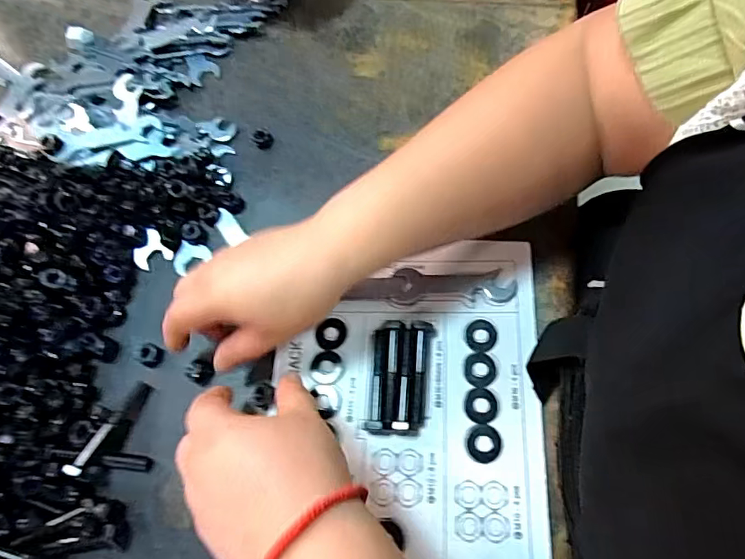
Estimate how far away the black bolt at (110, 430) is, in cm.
35.6
